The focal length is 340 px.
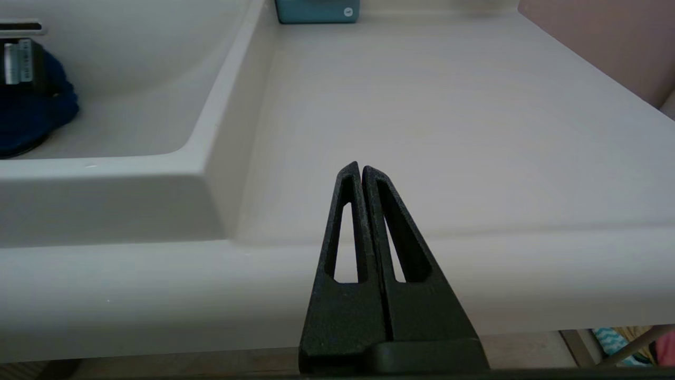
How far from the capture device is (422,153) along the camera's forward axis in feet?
0.88

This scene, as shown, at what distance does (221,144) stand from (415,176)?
13.7 centimetres

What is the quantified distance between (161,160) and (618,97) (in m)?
0.40

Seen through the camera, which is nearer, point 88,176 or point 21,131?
point 88,176

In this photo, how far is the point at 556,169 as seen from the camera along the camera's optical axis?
256mm

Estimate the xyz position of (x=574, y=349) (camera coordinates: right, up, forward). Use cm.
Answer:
(57.2, -38.2, 81.0)

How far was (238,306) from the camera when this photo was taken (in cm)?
18.4

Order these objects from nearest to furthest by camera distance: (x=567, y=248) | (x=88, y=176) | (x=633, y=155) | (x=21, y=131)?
(x=88, y=176) < (x=567, y=248) < (x=633, y=155) < (x=21, y=131)

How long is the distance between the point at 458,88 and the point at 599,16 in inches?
16.67

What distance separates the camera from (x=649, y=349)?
78.5cm

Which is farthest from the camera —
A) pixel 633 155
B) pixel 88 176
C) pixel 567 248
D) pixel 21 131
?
pixel 21 131

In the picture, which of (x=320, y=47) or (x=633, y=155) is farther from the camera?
(x=320, y=47)

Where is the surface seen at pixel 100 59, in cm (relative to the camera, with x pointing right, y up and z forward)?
(-30.3, 16.9, 42.7)

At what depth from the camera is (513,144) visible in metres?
0.28

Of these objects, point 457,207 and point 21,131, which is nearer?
point 457,207

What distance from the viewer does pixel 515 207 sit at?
0.23 m

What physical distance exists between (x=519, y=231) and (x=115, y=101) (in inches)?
19.16

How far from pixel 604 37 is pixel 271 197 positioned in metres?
0.67

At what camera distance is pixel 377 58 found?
388 millimetres

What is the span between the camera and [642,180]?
247mm

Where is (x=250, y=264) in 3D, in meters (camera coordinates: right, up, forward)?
(-0.049, -0.041, 0.188)

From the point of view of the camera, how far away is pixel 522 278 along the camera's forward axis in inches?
7.53

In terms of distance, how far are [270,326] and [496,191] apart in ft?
0.58
